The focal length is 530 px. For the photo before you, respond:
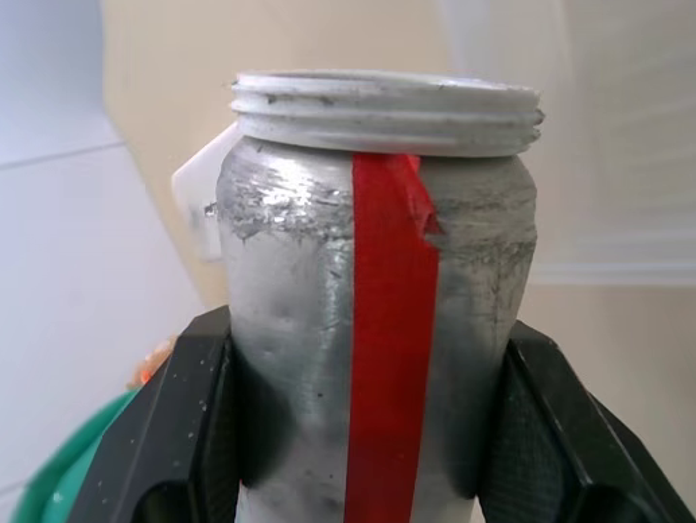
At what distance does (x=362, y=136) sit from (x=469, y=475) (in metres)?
0.052

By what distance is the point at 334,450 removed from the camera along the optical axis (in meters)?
0.069

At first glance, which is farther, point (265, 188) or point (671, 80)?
point (671, 80)

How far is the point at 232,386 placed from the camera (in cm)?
7.5

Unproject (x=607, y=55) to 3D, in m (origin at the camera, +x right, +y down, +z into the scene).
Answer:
(0.092, -0.073, 0.195)

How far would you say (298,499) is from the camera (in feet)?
0.243

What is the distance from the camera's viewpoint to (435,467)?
73mm

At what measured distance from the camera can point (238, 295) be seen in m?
0.071

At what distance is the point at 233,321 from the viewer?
75 mm

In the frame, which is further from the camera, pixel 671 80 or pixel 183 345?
pixel 671 80

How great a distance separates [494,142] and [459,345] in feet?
0.083

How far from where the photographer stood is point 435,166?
0.064 metres

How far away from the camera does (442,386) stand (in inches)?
2.65

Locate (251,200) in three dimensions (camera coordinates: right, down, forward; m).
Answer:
(-0.012, -0.008, 0.066)

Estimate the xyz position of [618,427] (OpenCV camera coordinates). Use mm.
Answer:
(33, 20, 65)

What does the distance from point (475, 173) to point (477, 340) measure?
21 mm

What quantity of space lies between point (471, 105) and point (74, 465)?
1.287 ft

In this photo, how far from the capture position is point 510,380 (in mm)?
74
